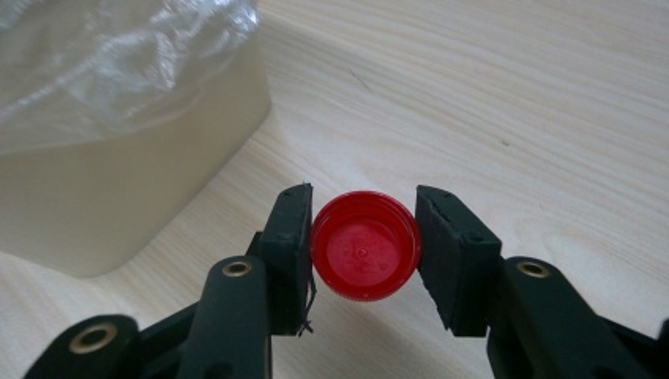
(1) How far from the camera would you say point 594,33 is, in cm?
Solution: 22.7 cm
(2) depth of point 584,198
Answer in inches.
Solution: 6.3 in
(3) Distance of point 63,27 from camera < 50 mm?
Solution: No
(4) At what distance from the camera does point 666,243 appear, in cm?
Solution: 14.8 cm
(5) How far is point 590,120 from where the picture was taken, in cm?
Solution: 18.7 cm
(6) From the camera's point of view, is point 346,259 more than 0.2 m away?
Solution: No
